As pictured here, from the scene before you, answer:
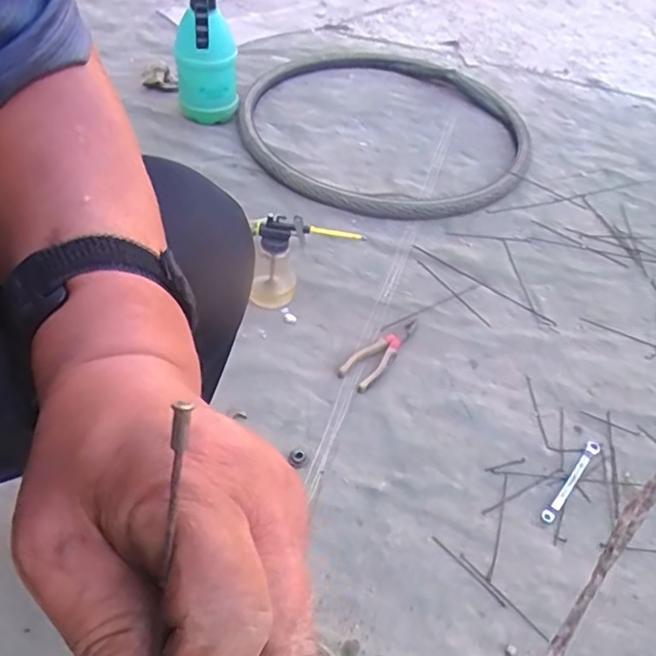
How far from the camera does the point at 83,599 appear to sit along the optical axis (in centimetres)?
15.2

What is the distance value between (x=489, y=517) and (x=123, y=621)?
0.645 m

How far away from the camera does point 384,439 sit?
2.563ft

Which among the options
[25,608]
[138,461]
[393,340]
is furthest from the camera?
[393,340]

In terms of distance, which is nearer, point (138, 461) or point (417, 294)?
point (138, 461)

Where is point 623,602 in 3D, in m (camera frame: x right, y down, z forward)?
(0.331, 0.308, 0.654)

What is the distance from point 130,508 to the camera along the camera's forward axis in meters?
0.148

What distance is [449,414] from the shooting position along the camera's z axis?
2.653ft

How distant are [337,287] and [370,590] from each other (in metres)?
0.468

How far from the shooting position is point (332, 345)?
882 mm

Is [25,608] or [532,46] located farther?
[532,46]

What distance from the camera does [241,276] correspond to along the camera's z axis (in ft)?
1.363

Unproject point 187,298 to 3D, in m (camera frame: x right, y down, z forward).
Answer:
(-0.061, -0.013, 0.253)

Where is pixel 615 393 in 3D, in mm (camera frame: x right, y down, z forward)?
(416, 95, 845)

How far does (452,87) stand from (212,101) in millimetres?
597

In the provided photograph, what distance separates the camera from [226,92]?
1175mm

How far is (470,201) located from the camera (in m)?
1.100

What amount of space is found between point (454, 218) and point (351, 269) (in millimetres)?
245

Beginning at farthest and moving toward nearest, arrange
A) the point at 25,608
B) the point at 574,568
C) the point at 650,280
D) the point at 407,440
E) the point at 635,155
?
the point at 635,155 > the point at 650,280 > the point at 407,440 > the point at 574,568 > the point at 25,608

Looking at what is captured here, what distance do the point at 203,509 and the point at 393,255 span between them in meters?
0.906

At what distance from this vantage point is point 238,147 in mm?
1203

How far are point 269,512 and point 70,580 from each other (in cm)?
5.5

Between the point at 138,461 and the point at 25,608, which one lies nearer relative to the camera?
the point at 138,461
